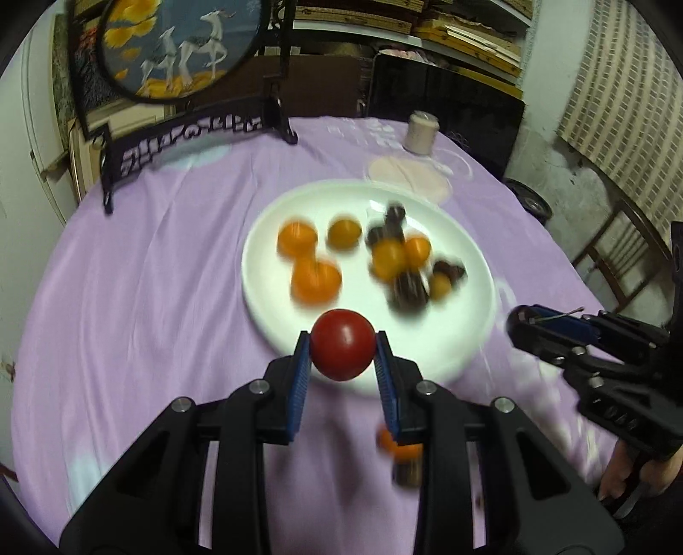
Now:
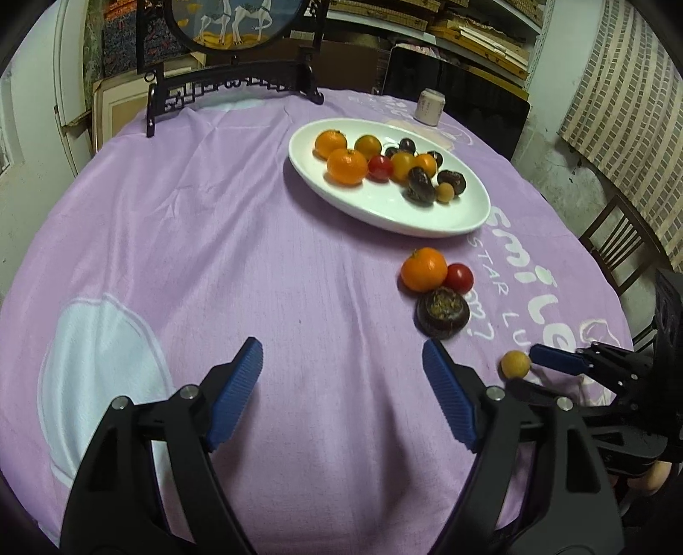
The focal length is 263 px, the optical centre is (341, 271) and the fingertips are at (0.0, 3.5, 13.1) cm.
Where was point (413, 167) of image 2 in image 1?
[401, 269]
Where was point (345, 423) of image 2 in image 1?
out of view
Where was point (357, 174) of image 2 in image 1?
[328, 293]
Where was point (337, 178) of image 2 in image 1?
[304, 298]
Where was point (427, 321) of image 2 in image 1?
[404, 484]
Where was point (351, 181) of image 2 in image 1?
[322, 299]
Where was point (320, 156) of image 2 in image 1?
[285, 253]
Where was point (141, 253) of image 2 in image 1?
[115, 401]
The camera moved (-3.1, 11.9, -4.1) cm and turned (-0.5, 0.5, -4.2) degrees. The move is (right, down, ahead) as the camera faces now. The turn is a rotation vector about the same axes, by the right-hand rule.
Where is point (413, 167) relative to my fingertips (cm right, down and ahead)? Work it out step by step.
Same point in image 1: (401, 269)
Lens distortion: too large to triangulate
Depth by eye ~ 29.3 cm
Right of the camera ~ 8.8 cm
Down from the camera ~ -12.6 cm
From the fingertips = (right, down, depth) - fingertips = (8.8, -12.6, 29.3) - (0.0, 3.5, 13.1) = (8.8, -16.1, 16.2) cm
Between the fingers? no
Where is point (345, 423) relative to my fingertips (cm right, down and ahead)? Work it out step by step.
Same point in image 1: out of view, so can't triangulate
Depth by eye ~ 13.6 cm
Right of the camera ~ 0.3 cm
Down from the camera ~ 9.0 cm
From the fingertips = (right, down, depth) - fingertips = (0.3, 9.0, 13.6) - (0.0, 3.5, 13.1) = (0.3, 5.5, 0.5) cm
Between the fingers? no
